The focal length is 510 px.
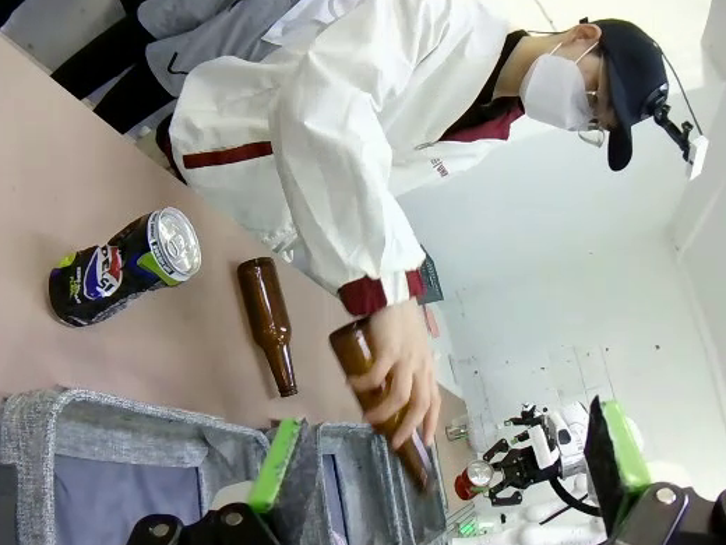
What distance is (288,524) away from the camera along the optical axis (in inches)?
4.24

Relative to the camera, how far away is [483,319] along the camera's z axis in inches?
139.72

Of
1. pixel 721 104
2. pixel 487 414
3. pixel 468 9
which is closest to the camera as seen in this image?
pixel 468 9

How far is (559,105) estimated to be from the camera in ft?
2.27

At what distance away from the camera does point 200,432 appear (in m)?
0.44

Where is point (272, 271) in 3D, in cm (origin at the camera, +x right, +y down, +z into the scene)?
(-12.4, -0.1, 68.9)

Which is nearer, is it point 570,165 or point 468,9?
point 468,9

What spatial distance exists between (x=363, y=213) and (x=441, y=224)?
2.34 m

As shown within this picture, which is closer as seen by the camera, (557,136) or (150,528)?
(150,528)

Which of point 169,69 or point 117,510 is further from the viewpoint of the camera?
point 169,69

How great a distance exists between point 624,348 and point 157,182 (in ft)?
10.99

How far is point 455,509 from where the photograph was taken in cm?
211.2

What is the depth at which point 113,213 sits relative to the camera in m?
0.48

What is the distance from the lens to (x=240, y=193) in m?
0.77

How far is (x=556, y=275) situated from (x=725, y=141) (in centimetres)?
166.0

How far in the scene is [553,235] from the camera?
3059 millimetres

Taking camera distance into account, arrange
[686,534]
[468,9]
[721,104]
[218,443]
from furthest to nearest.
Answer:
[721,104] > [468,9] > [218,443] > [686,534]

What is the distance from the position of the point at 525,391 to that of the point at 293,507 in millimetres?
3461

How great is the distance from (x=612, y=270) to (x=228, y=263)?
10.845 feet

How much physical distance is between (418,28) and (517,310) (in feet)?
10.21

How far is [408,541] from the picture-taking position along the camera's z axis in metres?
0.77

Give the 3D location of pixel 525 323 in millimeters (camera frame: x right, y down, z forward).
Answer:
(1151, 356, 3442)

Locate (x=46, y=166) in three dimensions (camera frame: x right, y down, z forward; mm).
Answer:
(-291, -99, 396)
